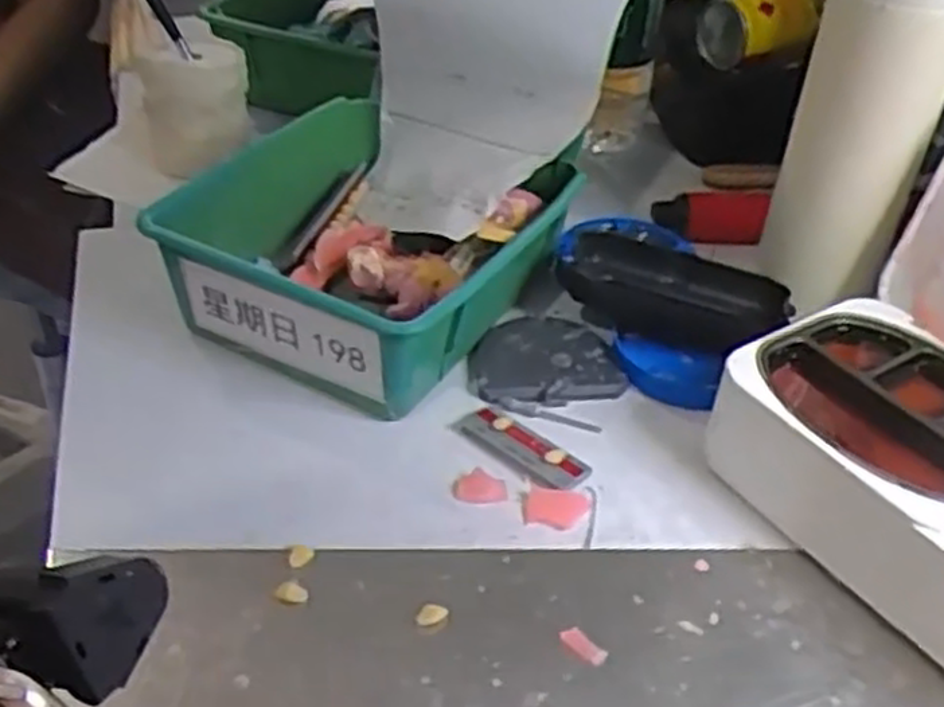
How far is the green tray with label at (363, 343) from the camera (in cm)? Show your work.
Edges: (153, 204), (472, 349)
Real size ~ 18.2 cm
Size in the image = sqrt((472 - 153)**2 + (349 - 204)**2) = 350 px
Focal length ~ 960 px
Distance from the camera = focal length * real size / size in the image = 960 * 18.2 / 350 = 49.9 cm
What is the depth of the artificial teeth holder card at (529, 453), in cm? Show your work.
Edges: (466, 414), (579, 484)
Real size ~ 6.0 cm
Size in the image = sqrt((579 - 466)**2 + (484 - 414)**2) = 133 px
Distance from the camera = focal length * real size / size in the image = 960 * 6.0 / 133 = 43.3 cm
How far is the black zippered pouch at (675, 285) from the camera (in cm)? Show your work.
Edges: (556, 263), (786, 324)
Real size ~ 12.6 cm
Size in the image = sqrt((786 - 556)**2 + (324 - 263)**2) = 238 px
Distance from the camera = focal length * real size / size in the image = 960 * 12.6 / 238 = 50.8 cm
